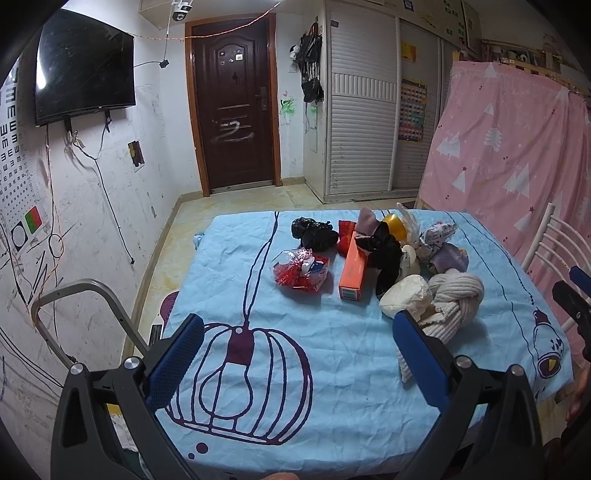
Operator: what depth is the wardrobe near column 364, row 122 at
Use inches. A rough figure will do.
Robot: 67 inches
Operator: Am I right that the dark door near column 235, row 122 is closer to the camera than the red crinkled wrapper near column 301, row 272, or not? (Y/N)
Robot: N
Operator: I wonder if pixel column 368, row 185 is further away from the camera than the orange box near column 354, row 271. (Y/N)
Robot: Y
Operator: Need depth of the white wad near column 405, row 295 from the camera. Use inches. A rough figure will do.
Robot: 8 inches
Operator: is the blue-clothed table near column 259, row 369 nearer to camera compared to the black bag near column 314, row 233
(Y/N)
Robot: Y
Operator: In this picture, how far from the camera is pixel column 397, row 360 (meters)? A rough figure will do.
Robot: 0.19 meters
